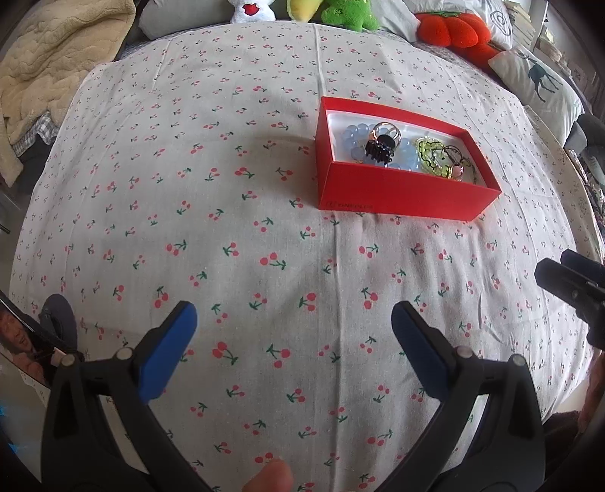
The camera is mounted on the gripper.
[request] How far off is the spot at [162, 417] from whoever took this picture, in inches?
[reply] 4.3 inches
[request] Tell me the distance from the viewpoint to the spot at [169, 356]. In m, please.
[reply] 0.074 metres
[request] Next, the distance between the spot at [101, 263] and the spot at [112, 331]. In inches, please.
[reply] 2.6 inches
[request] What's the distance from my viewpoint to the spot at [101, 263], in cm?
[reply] 16.3 centimetres
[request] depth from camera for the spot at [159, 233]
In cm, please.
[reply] 17.4 centimetres
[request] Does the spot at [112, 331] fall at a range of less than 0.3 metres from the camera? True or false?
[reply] True
